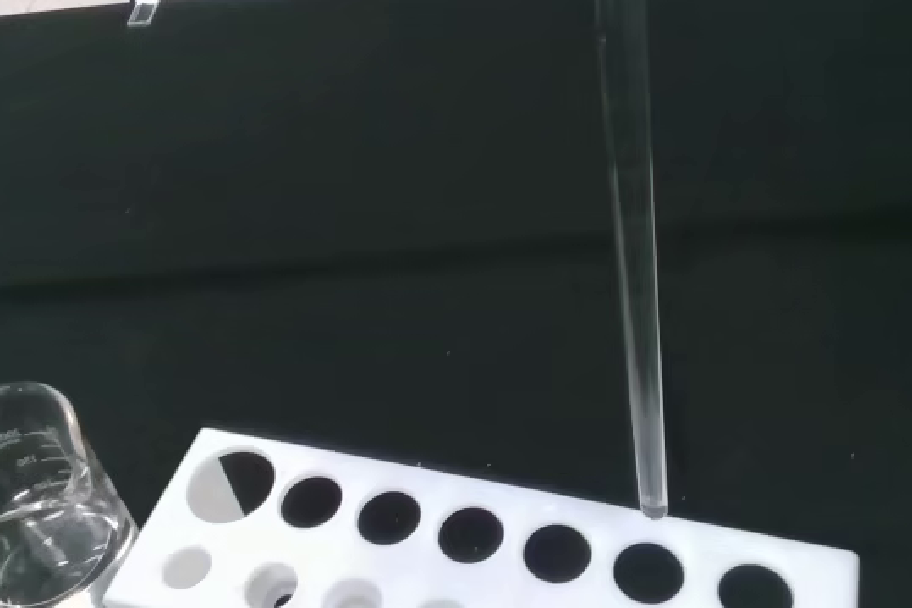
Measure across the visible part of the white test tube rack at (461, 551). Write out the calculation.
Actual size ≈ 19.9 cm
Opposite edges: (142, 532), (745, 532)
Size in pixels = 745 - 142 = 603 px
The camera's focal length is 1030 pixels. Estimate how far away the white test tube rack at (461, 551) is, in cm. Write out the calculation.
Distance from the camera = focal length × actual size / size in pixels = 1030 × 19.9 / 603 = 34.0 cm
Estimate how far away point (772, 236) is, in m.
0.56
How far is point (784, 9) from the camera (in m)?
0.72
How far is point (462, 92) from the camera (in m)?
0.69
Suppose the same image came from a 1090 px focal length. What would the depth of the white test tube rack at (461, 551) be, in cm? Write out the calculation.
Distance from the camera = focal length × actual size / size in pixels = 1090 × 19.9 / 603 = 36.0 cm
